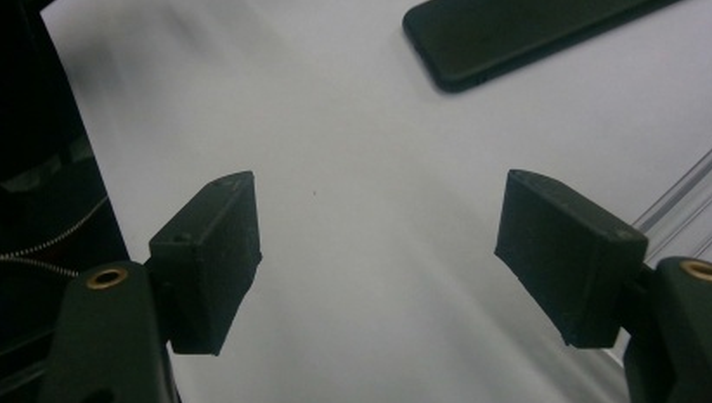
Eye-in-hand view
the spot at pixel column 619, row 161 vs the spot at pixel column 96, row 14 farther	The spot at pixel column 96, row 14
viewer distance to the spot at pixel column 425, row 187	0.20 meters
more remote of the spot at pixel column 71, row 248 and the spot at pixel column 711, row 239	The spot at pixel column 71, row 248
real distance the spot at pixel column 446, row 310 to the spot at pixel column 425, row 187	0.06 meters
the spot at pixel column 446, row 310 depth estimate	0.17 meters
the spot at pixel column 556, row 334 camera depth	0.15 meters
